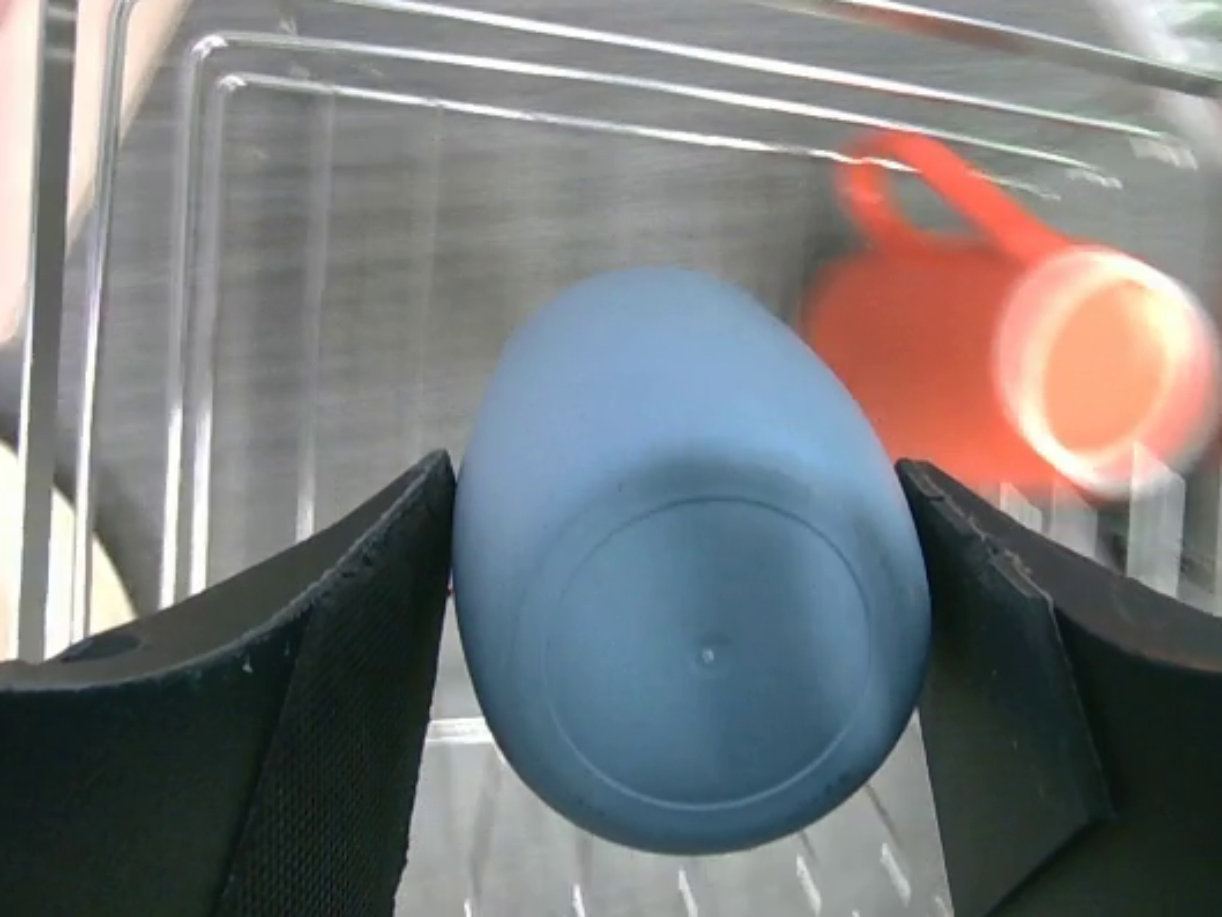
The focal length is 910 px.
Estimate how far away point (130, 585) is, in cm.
27.8
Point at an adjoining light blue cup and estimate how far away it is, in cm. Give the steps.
Location: (691, 594)
Endpoints: (459, 617), (904, 501)
Apparent size = sqrt((904 - 459)^2 + (617 - 501)^2) = 460 px
Real size: about 5.6 cm
Distance from the camera = focal length * real size / apparent size = 910 * 5.6 / 460 = 11.1 cm
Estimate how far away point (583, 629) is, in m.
0.102
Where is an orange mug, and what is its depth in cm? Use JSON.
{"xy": [1019, 356], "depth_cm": 23.1}
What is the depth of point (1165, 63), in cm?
37.1
